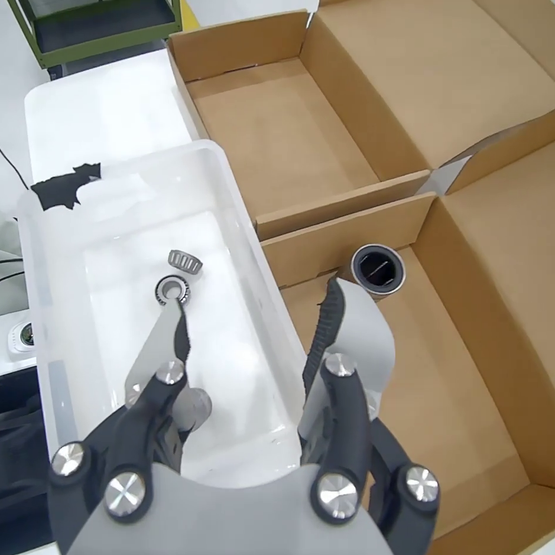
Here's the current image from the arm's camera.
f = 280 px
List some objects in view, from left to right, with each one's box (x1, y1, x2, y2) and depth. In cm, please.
green metal cart: [8, 0, 182, 79]; 115.6 cm
white plastic bin: [18, 140, 305, 486]; 32.6 cm
metal roller bearing: [155, 275, 191, 306]; 31.3 cm
metal roller bearing: [168, 249, 203, 275]; 29.5 cm
brown cardboard box: [170, 11, 430, 239]; 38.6 cm

